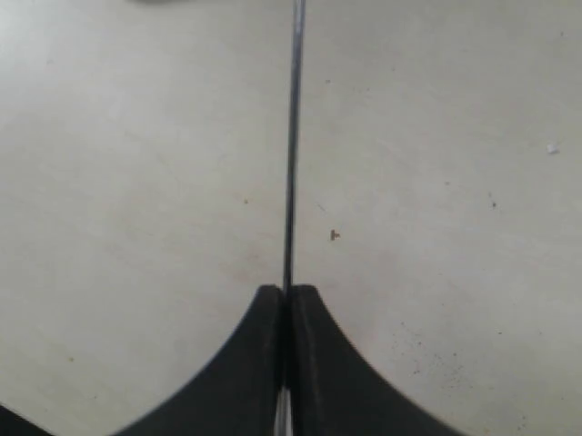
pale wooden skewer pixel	Not visible
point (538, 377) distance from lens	19.5cm
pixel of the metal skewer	(292, 136)
